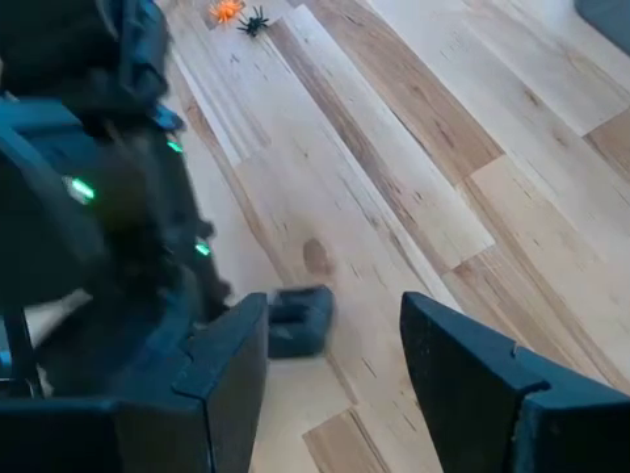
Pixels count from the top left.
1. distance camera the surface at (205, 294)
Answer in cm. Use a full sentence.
The surface at (205, 294) appears at a camera distance of 23.4 cm.
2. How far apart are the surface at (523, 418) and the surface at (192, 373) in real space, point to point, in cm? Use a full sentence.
Measured point to point, the surface at (523, 418) and the surface at (192, 373) are 4.8 cm apart.
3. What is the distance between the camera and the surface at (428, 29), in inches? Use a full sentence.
In this image, the depth of the surface at (428, 29) is roughly 13.9 in.
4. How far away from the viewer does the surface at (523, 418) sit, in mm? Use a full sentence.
The z-distance from the camera to the surface at (523, 418) is 59 mm.
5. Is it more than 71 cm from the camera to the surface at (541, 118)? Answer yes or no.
No
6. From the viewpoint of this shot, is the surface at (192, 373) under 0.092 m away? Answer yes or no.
Yes
